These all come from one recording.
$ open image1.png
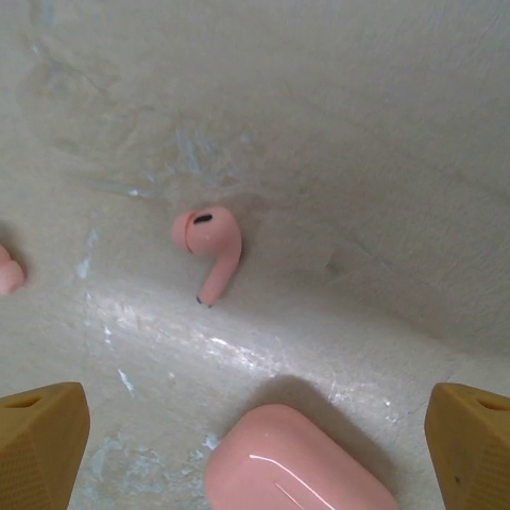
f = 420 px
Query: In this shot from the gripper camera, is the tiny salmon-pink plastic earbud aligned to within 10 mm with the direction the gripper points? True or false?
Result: False
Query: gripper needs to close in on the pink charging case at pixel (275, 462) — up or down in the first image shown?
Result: Down
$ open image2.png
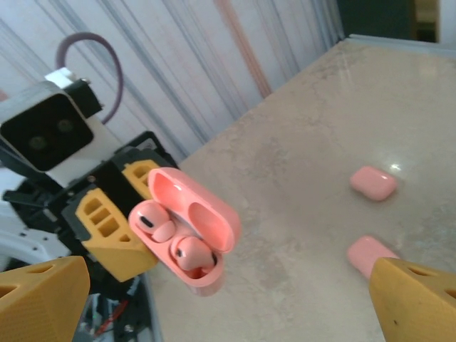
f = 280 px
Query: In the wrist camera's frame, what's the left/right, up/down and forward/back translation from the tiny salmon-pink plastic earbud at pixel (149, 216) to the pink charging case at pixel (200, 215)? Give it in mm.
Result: 25 mm right / 1 mm up / 3 mm back
